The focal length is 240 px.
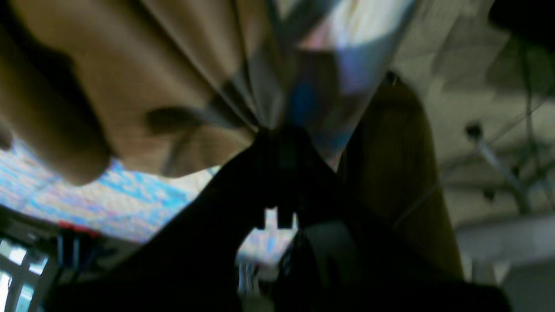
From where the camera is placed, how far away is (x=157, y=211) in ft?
0.939

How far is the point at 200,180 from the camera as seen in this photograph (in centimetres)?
17.9

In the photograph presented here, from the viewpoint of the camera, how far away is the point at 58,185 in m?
0.263

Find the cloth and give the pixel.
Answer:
[143, 79]

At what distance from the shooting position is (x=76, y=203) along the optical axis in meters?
0.323

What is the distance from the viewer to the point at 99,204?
30.5cm

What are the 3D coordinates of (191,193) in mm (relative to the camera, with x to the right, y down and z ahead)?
(-81, 32, 209)

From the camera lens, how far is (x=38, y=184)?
27.3 cm

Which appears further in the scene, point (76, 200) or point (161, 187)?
point (76, 200)

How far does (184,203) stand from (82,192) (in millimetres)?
138

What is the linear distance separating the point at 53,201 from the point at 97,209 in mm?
72

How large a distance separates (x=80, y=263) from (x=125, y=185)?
470 millimetres

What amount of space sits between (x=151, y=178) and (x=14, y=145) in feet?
0.362

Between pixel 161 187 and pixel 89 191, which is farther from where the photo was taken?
pixel 89 191

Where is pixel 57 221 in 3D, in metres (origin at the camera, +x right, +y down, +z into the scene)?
(-0.518, 0.146, 0.534)

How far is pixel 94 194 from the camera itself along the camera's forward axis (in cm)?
26.9

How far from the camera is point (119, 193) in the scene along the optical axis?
0.807 ft

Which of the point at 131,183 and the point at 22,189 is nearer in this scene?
the point at 131,183
